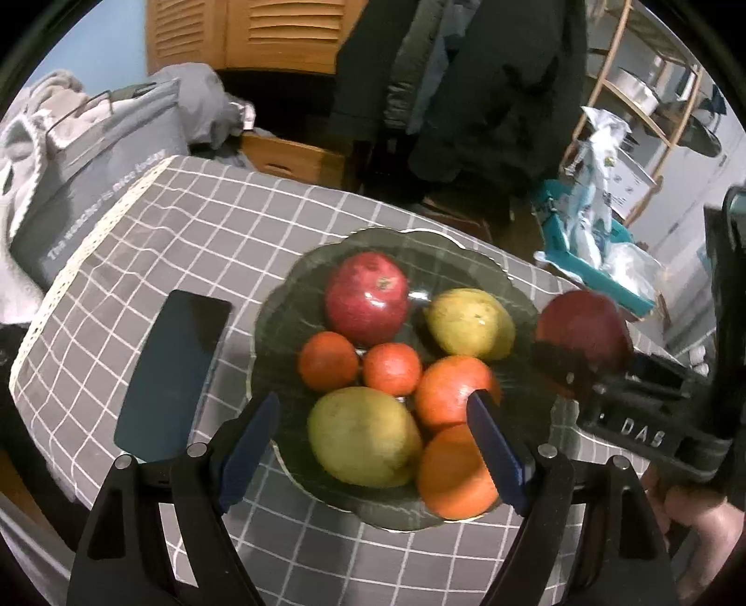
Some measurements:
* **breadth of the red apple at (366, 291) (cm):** 6.5
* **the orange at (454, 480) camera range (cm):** 13.3
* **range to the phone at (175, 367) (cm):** 19.7
